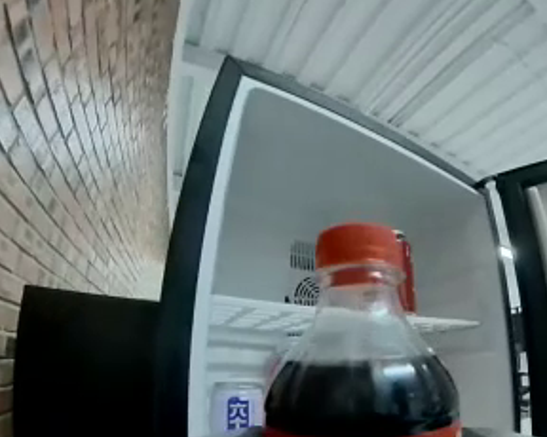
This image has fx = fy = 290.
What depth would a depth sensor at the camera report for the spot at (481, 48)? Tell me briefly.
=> 150.9 cm from the camera.
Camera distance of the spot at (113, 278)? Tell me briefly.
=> Depth: 140.4 cm.
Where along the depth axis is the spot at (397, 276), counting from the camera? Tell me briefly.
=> Close to 9.7 cm.
